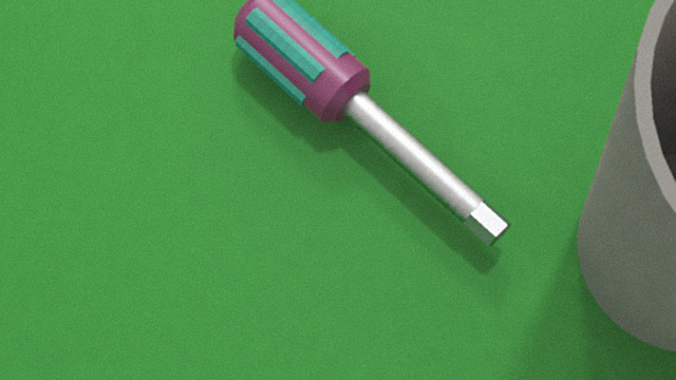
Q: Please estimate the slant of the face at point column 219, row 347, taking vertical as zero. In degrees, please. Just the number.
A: 90
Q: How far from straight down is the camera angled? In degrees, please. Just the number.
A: 17
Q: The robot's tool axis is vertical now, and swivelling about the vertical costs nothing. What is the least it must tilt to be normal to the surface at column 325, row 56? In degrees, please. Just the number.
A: 9
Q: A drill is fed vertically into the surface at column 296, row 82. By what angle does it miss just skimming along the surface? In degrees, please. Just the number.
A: 37
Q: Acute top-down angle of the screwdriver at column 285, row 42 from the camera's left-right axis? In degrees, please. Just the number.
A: 44
